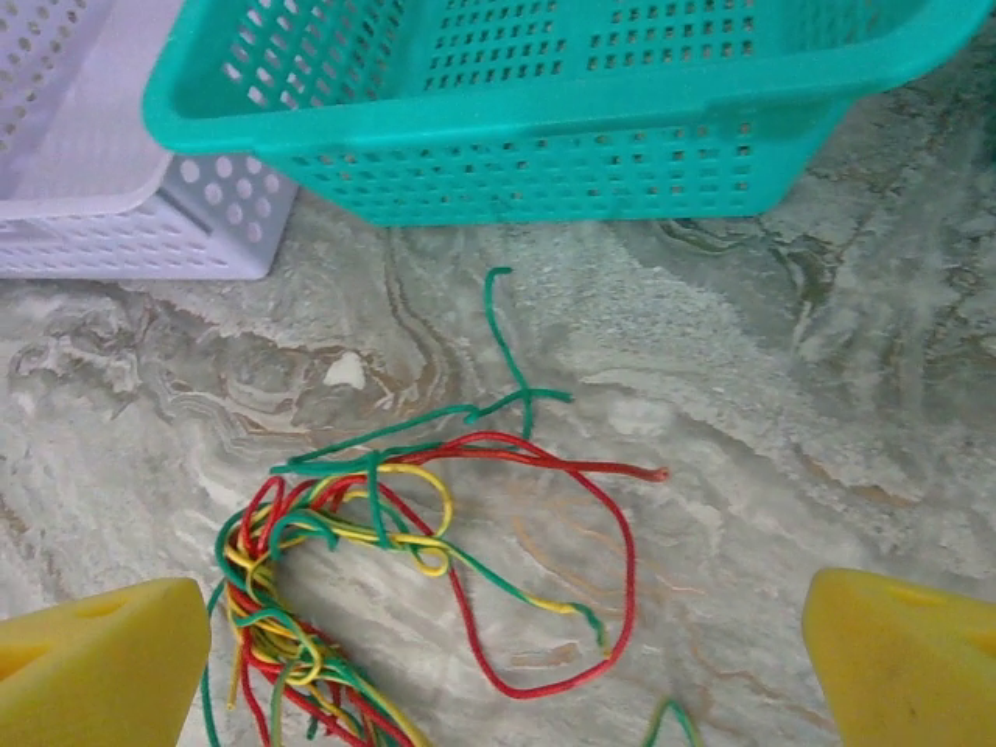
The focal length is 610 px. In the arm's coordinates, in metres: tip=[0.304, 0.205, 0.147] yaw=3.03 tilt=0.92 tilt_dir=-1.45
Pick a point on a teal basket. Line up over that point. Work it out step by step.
Teal basket: at (420, 112)
Where the gripper would land: (615, 633)
Error right in the picture: about -0.028 m
Error up in the picture: about 0.136 m
Picture right, in the arm's axes = (cos(yaw), sin(yaw)) = (cos(3.03), sin(3.03)) = (-0.994, 0.111)
Picture up, in the arm's axes = (-sin(yaw), cos(yaw)) = (-0.111, -0.994)
Move = error right * picture right + error up * picture up = -0.028 * (-0.994, 0.111) + 0.136 * (-0.111, -0.994) = (0.013, -0.138) m
Goal = tip + move = (0.304, 0.205) + (0.013, -0.138) = (0.317, 0.067) m
Distance to move = sqrt(0.013^2 + (-0.138)^2) = 0.139 m
Lined up already (within 0.02 m)? 0.139 >= 0.02, so no
